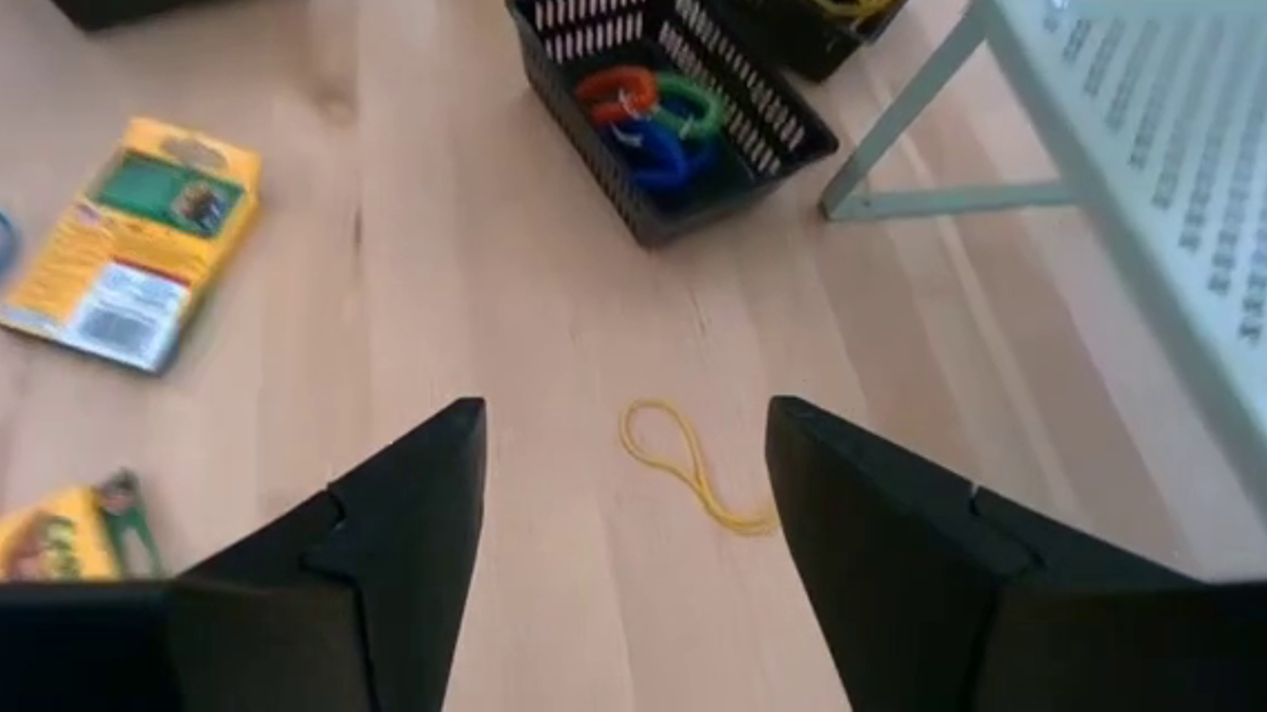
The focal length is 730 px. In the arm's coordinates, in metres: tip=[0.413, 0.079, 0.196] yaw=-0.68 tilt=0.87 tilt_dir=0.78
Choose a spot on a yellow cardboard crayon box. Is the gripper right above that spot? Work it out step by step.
Yellow cardboard crayon box: at (108, 295)
Going straight down, the gripper lands at: (530, 598)
Error right in the picture ≈ -0.189 m
Error up in the picture ≈ 0.117 m
Picture right, in the arm's axes = (cos(yaw), sin(yaw)) = (cos(-0.68), sin(-0.68)) = (0.778, -0.629)
Picture up, in the arm's axes = (-sin(yaw), cos(yaw)) = (0.629, 0.778)
Move = error right · picture right + error up · picture up = -0.189 · (0.778, -0.629) + 0.117 · (0.629, 0.778) = (-0.073, 0.210) m
Target = tip + move = (0.413, 0.079) + (-0.073, 0.210) = (0.340, 0.289) m
Length of the move = √((-0.073)² + 0.210²) = 0.222 m
Lined up (within 0.02 m)? 0.222 ≥ 0.02, so no
